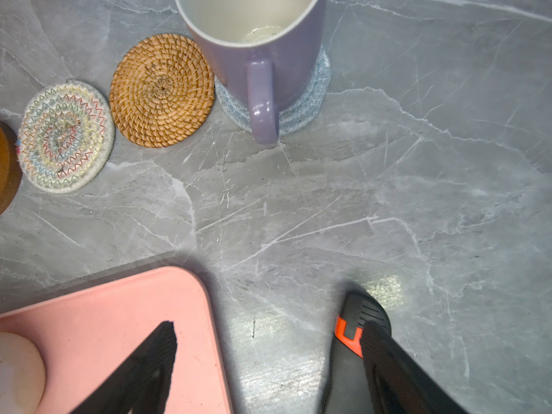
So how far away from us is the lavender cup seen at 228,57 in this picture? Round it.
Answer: Looks like 5 in.
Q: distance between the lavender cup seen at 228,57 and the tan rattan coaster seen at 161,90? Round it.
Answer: Straight line: 5 in.
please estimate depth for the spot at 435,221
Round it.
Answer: Approximately 7 in.
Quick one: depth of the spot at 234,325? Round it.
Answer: Roughly 8 in from the viewpoint.
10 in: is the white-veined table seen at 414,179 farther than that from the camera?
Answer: No
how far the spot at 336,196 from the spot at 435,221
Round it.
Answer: Estimated: 3 in.
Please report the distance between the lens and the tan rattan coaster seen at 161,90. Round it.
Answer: The camera is 9 in from the tan rattan coaster seen at 161,90.
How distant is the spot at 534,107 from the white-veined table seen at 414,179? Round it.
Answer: Close to 4 in.
